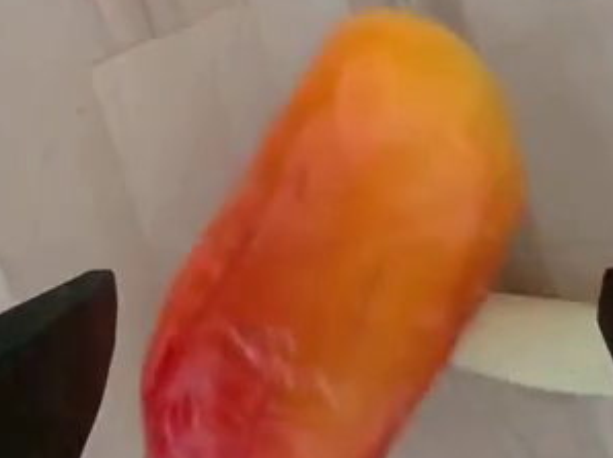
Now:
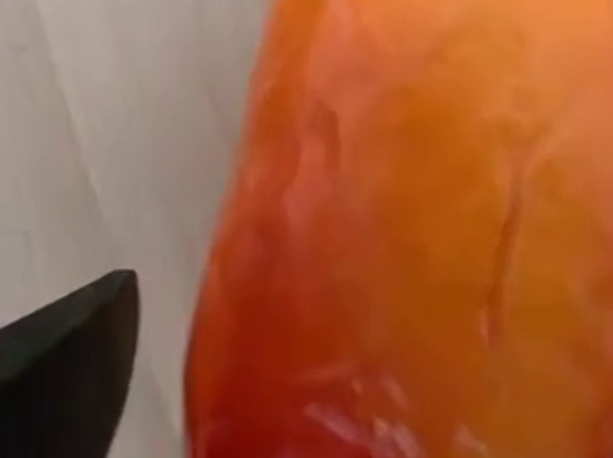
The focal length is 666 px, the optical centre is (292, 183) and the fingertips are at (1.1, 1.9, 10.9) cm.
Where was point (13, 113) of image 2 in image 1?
[77, 159]
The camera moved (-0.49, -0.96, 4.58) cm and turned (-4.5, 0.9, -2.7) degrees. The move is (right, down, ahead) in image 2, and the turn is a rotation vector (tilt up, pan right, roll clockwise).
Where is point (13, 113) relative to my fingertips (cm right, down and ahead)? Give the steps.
In image 1: (77, 159)
Lens distortion: small
Corrected for the turn = (77, 159) rotated by (4.5, -0.9, 2.7) degrees = (67, 96)
Shift in x = 67 - 13 = 54 px
Pixels from centre = 67 - 292 = -225 px
Depth = (focal length * move right - pixels from centre * move ahead) / shift = (666 * (-0.49) - (-225) * 4.58) / 54 = (-326.34 - (-1030.5)) / 54 = 704.16 / 54 = 13.0 cm
Right of the camera = (x - centre x) * depth / focal length = (13 - 292) * 13.0 / 666 = -5.4 cm
Down from the camera = (y - centre y) * depth / focal length = (113 - 183) * 13.0 / 666 = -1.4 cm
From the fingertips = (right, down, depth) - fingertips = (-5.4, -1.4, 13.0) - (1.1, 1.9, 10.9) = (-6.5, -3.3, 2.1) cm
Would the fingertips close on that exact spot? no
